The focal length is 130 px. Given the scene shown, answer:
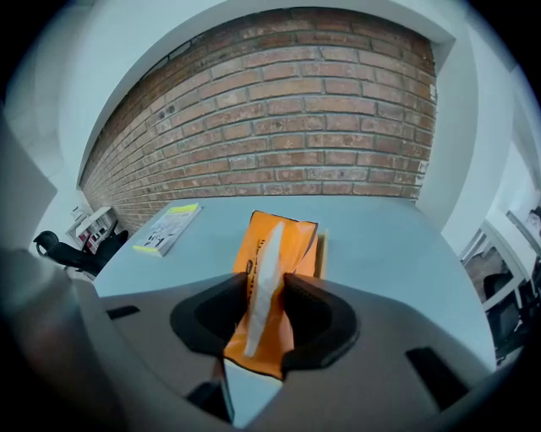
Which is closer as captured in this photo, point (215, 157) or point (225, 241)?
point (225, 241)

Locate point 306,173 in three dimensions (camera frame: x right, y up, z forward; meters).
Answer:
(0.142, 0.147, 0.455)

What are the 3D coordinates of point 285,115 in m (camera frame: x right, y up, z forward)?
(0.055, 0.317, 0.354)

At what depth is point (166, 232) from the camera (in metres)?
0.385

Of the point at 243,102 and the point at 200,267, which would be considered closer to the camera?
the point at 200,267

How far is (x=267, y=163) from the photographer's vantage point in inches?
18.16

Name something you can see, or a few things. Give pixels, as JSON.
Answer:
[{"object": "orange tissue pack", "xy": [286, 238]}]

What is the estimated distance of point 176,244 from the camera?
35.6 cm

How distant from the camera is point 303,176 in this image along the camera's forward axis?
464 mm

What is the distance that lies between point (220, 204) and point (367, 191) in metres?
0.616

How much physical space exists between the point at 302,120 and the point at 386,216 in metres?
0.423

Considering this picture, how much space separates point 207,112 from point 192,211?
0.391m

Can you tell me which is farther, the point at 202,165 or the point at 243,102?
the point at 202,165

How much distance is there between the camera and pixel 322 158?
0.410m

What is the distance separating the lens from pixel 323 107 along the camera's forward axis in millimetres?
315

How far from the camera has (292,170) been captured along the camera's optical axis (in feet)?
1.501

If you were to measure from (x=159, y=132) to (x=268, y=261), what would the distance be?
75.8cm

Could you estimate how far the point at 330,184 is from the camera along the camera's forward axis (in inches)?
17.98
